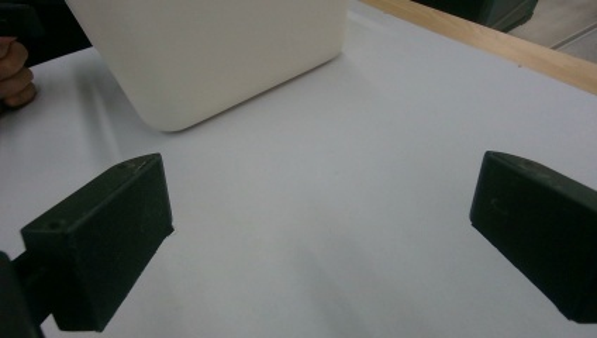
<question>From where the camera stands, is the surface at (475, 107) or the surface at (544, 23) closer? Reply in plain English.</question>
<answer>Of the surface at (544, 23) and the surface at (475, 107), the one nearer the lens is the surface at (475, 107).</answer>
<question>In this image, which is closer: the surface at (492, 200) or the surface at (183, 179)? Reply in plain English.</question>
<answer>Of the surface at (183, 179) and the surface at (492, 200), the one nearer the lens is the surface at (492, 200).</answer>
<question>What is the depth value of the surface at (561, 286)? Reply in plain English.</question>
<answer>The distance between the lens and the surface at (561, 286) is 6.6 cm.</answer>
